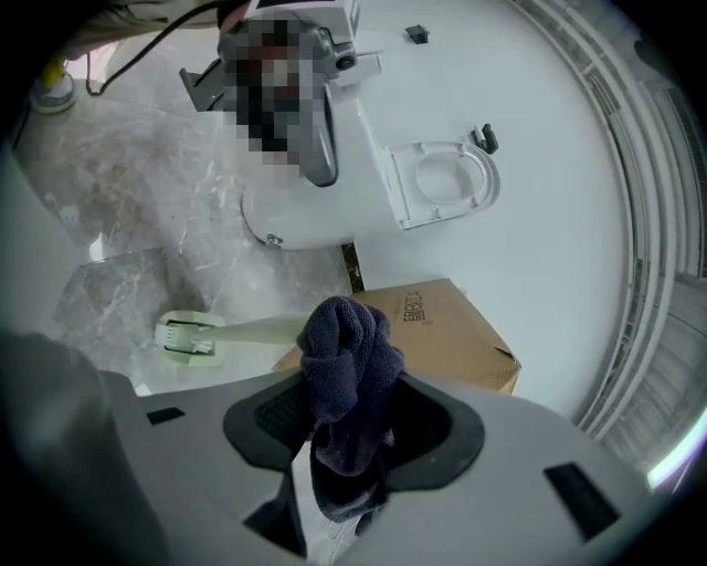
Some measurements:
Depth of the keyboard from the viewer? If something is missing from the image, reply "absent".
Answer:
absent
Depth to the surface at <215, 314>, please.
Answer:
0.336 metres
